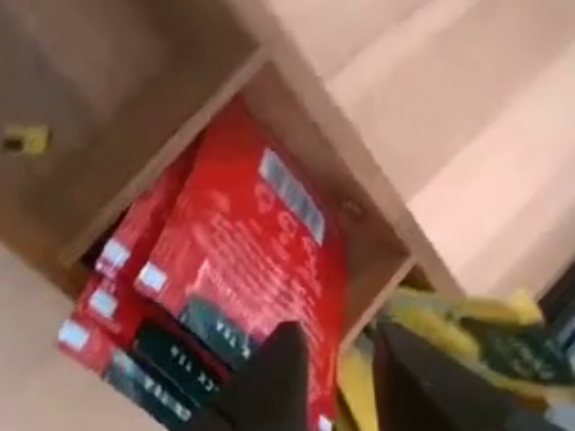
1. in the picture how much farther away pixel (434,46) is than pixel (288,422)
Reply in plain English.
Compared with pixel (288,422), pixel (434,46) is farther from the lens by 0.166 m.
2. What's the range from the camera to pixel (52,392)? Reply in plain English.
Pixel (52,392) lies at roughly 0.182 m from the camera.
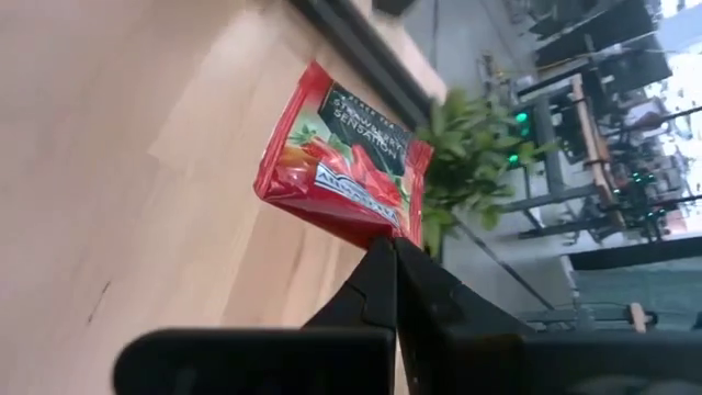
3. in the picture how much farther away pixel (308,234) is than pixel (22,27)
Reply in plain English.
Compared with pixel (22,27), pixel (308,234) is farther from the lens by 0.128 m.
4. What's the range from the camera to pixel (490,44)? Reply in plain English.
Pixel (490,44) lies at roughly 3.958 m from the camera.
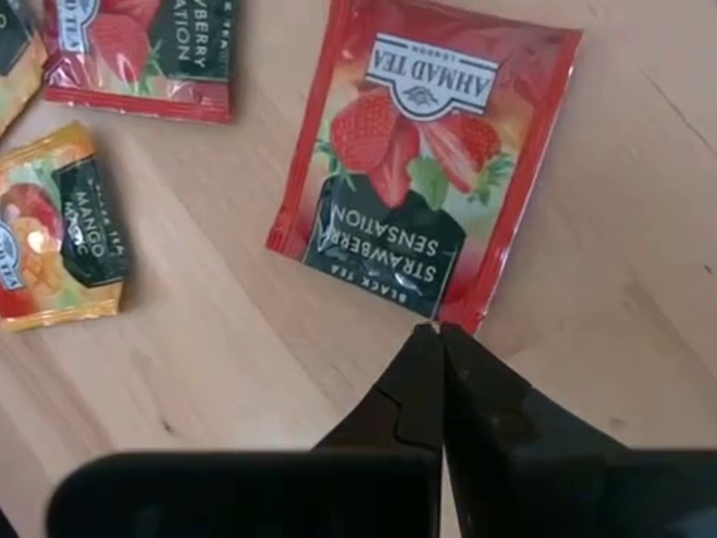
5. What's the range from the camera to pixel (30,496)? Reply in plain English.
Pixel (30,496) lies at roughly 0.230 m from the camera.
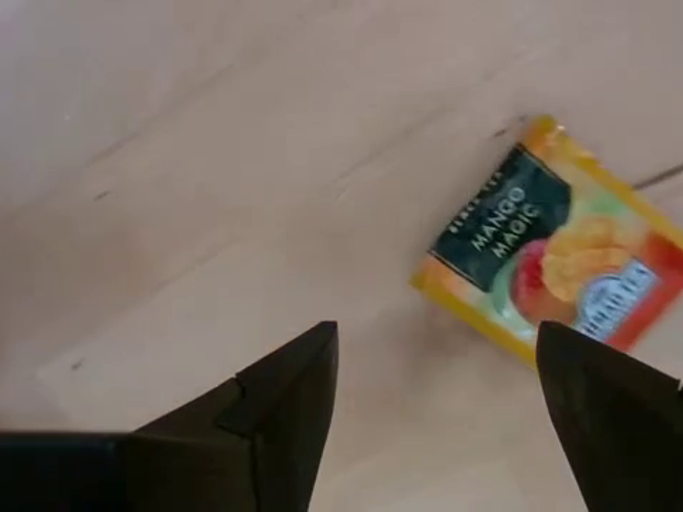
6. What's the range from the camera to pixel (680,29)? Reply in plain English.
Pixel (680,29) lies at roughly 0.122 m from the camera.
